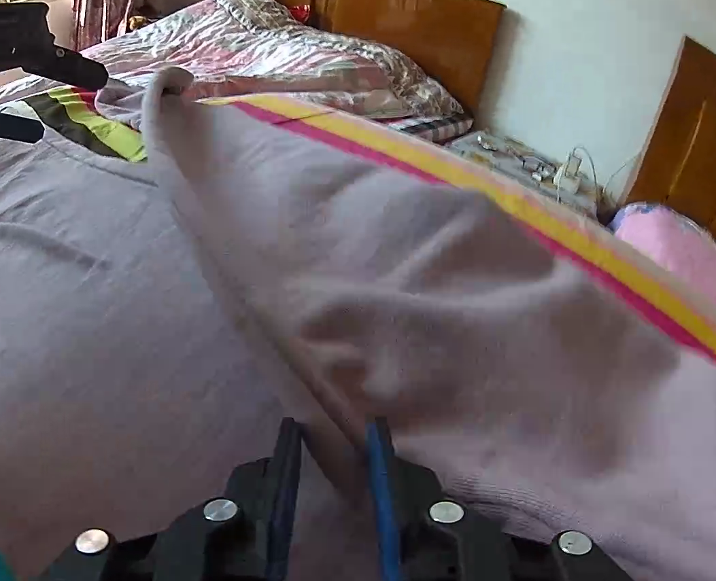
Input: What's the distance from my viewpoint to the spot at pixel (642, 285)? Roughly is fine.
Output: 34 cm
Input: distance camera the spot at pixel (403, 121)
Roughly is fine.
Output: 120 cm
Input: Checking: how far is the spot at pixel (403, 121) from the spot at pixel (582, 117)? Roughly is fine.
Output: 66 cm
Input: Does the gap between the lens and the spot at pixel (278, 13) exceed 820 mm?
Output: Yes
